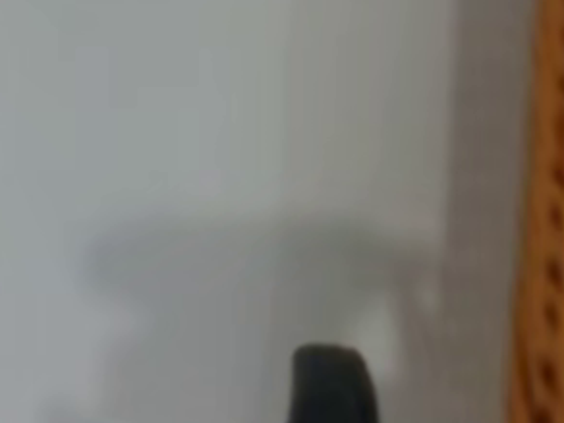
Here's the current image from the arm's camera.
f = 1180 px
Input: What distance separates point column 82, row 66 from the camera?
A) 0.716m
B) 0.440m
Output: B) 0.440m
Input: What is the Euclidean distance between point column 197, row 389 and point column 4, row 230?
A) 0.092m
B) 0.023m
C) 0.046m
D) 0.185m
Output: A) 0.092m
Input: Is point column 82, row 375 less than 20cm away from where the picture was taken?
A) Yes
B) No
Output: B) No
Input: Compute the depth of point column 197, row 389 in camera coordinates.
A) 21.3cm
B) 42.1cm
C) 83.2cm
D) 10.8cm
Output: B) 42.1cm
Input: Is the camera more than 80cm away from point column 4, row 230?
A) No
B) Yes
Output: A) No
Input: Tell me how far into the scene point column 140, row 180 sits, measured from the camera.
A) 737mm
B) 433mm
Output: B) 433mm
